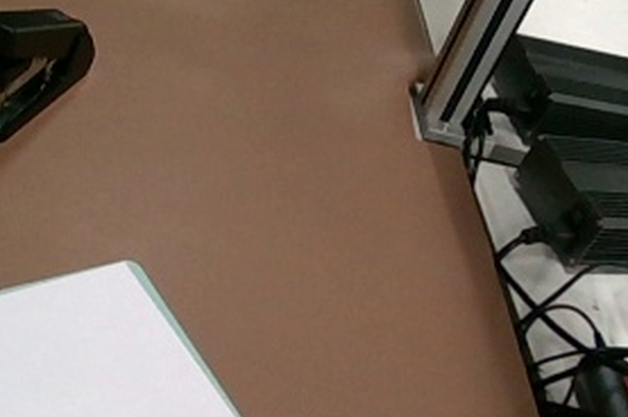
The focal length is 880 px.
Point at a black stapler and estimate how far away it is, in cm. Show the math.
Location: (39, 50)
Opposite edges: (20, 127), (37, 10)
Apparent span = sqrt((37 - 20)**2 + (127 - 10)**2) = 118 px
Physical span ~ 8.5 cm
Distance from the camera = focal length * physical span / apparent span = 880 * 8.5 / 118 = 63.4 cm
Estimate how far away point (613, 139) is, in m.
0.878
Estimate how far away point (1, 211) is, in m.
0.591
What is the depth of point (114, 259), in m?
0.592
